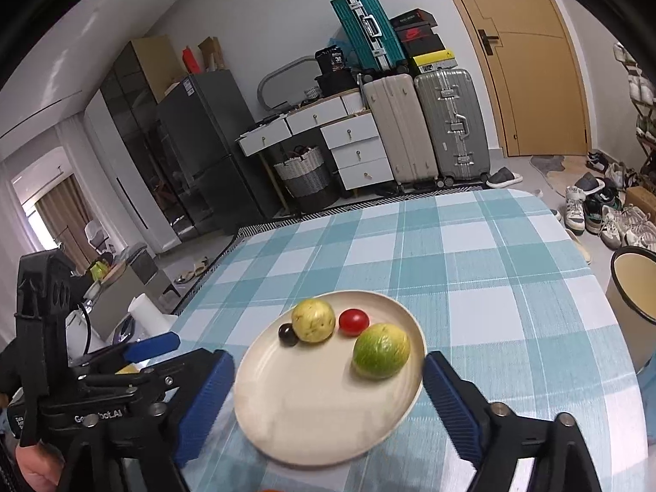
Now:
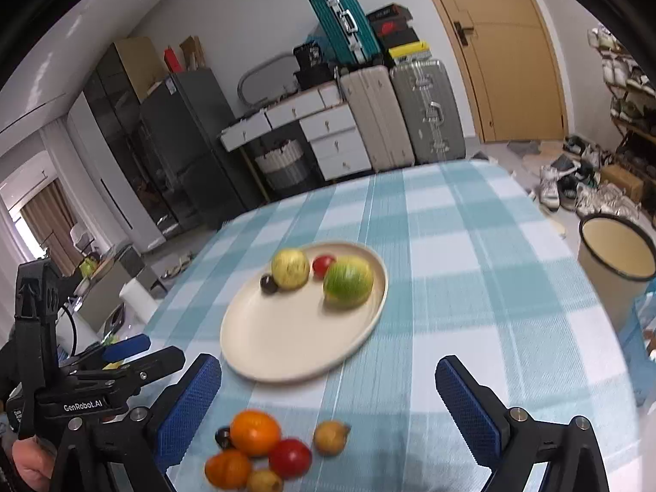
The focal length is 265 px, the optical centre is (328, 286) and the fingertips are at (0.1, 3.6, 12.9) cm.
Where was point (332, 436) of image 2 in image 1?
out of view
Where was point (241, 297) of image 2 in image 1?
[257, 347]
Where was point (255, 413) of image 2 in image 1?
out of view
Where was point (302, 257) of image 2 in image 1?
[327, 311]
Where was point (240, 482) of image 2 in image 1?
out of view
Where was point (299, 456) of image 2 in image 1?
out of view
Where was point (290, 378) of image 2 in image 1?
[310, 464]
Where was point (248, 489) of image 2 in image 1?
out of view
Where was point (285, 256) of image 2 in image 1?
[308, 310]
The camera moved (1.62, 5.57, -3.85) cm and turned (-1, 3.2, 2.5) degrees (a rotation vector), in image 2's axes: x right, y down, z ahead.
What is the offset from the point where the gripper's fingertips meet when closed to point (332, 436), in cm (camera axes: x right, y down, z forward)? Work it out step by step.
Match in image 1: out of view, so can't triangulate
Depth by eye: about 16.2 cm
Right of the camera: about 0.3 cm
Down from the camera: about 10.4 cm
From the fingertips = (right, down, depth) - fingertips = (0.3, 10.4, 16.2) - (0.1, 3.6, 12.9) = (0.2, 6.8, 3.3) cm
If I closed now, would that point be between the fingertips? no
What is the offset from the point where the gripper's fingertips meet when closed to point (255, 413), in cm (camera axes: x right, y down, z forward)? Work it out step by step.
Match in image 1: out of view, so can't triangulate
Depth by eye: about 18.7 cm
Right of the camera: about -5.7 cm
Down from the camera: about 10.1 cm
From the fingertips = (right, down, depth) - fingertips = (-5.7, 10.1, 18.7) - (0.1, 3.6, 12.9) = (-5.8, 6.5, 5.8) cm
If I closed now, would that point be between the fingertips? no
